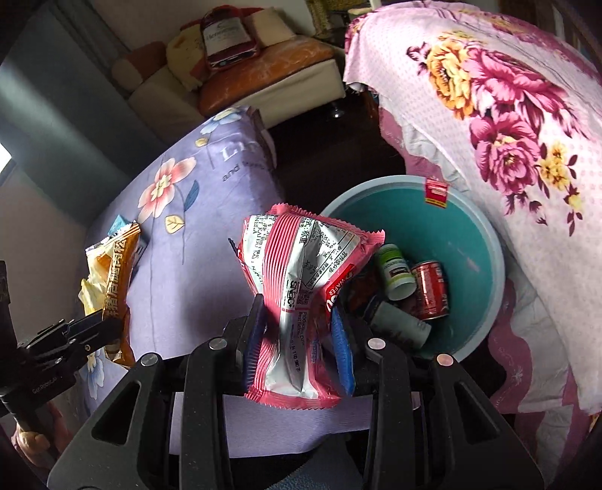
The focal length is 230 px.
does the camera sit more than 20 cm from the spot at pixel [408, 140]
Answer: yes
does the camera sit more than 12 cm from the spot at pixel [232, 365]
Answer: no
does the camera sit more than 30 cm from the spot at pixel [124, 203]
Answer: yes
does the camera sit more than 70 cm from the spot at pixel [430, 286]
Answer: no
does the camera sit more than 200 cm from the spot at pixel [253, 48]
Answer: no
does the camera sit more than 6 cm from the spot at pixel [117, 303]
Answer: yes
